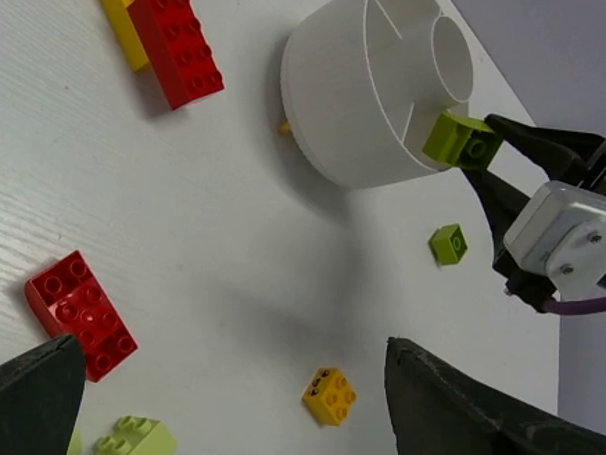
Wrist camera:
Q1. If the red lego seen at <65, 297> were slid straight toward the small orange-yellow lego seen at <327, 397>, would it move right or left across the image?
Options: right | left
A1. right

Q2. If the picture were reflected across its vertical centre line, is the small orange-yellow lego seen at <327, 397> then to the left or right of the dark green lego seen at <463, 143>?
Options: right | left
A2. right

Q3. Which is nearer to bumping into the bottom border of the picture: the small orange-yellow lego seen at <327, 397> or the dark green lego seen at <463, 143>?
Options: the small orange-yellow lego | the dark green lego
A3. the small orange-yellow lego

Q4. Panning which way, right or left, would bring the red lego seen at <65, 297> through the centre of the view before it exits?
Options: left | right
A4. left

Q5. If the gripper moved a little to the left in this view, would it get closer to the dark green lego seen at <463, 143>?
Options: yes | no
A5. no

